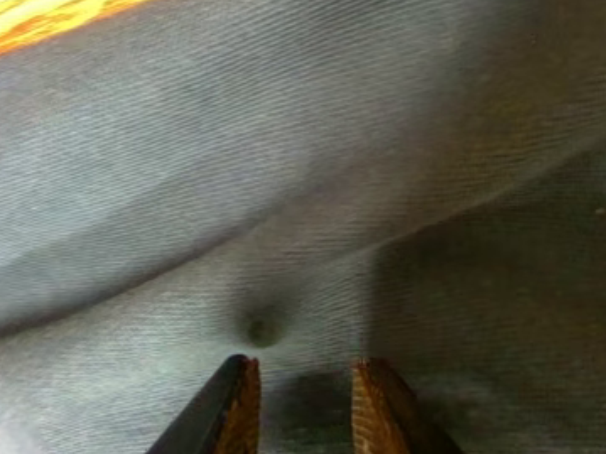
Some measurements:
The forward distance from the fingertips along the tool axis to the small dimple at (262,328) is 1.5 cm.
